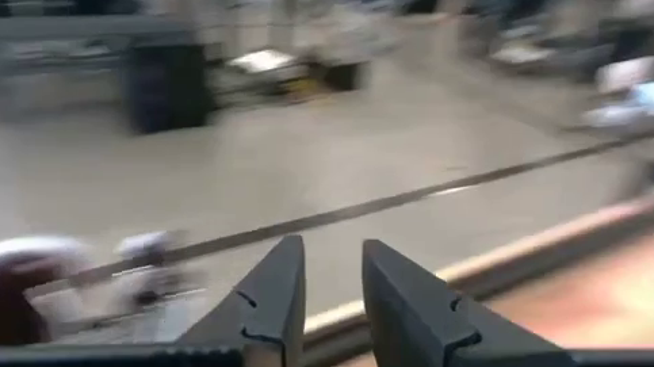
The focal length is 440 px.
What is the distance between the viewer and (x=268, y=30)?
3.827 meters

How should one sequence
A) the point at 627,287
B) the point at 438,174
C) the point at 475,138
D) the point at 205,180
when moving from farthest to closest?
the point at 475,138
the point at 438,174
the point at 205,180
the point at 627,287

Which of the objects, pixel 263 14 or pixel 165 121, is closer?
pixel 165 121

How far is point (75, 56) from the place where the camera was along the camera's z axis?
100.35 inches

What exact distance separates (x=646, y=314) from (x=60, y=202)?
1.902 meters

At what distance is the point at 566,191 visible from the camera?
225.2 cm

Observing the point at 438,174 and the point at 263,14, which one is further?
the point at 263,14

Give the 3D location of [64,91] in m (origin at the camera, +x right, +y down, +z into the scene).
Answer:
(-1.673, -0.587, 2.667)

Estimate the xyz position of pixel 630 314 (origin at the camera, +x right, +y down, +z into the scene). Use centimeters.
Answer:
(22.6, 9.8, 34.1)

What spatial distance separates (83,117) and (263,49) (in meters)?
1.426

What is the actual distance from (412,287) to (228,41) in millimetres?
3324

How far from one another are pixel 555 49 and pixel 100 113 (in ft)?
11.857

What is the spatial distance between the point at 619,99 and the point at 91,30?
3.105 meters

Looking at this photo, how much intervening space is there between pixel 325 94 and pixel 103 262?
2.026 meters

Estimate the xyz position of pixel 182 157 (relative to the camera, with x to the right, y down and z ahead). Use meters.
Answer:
(-0.721, -0.128, 2.132)

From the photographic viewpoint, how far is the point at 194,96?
7.613 ft

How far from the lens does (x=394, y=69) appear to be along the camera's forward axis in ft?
12.362

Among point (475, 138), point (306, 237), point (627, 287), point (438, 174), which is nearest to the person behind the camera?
point (627, 287)

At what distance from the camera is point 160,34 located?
7.249 feet

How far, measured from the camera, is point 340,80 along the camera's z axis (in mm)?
3174

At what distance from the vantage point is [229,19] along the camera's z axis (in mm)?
3079

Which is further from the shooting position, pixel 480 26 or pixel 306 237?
pixel 480 26

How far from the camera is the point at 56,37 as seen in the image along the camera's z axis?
2.132 meters
